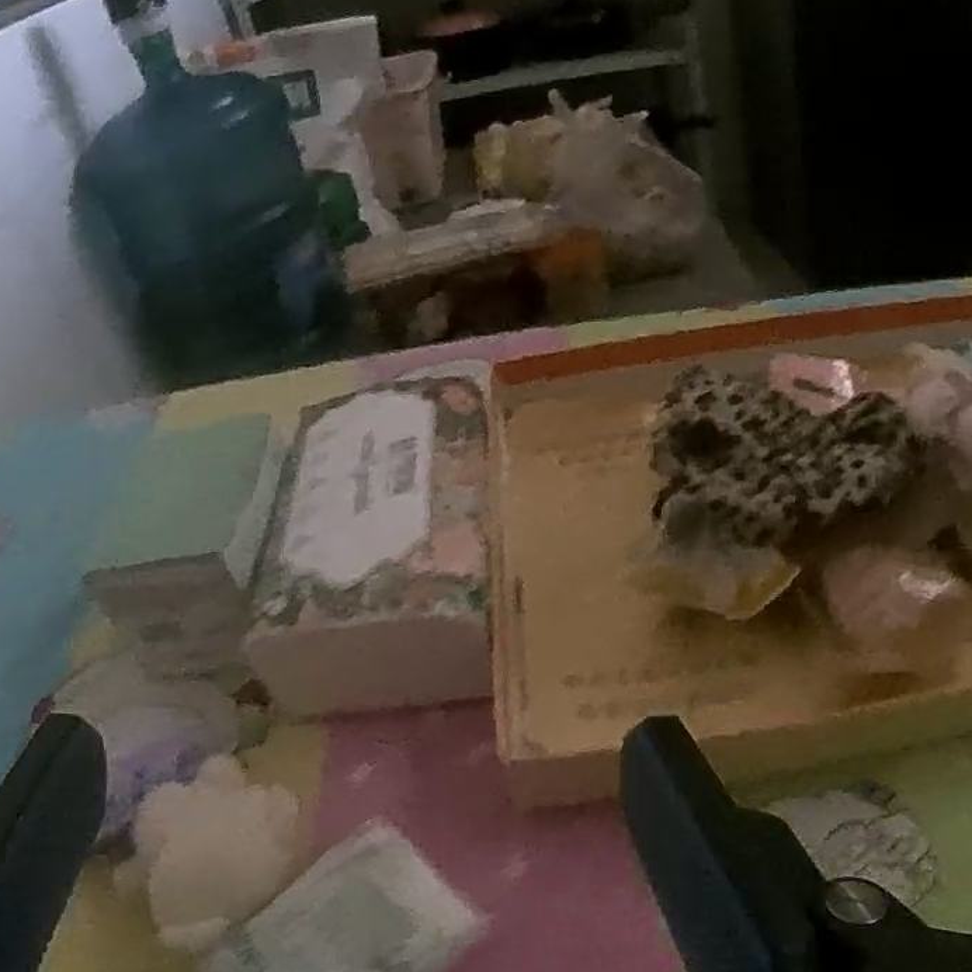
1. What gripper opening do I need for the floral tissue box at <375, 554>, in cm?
About 8.1 cm.
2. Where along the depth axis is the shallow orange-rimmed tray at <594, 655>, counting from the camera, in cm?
About 30.7 cm.
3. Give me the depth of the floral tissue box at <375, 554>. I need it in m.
About 0.298 m.
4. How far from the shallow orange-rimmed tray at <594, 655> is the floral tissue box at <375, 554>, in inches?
About 3.5 in.
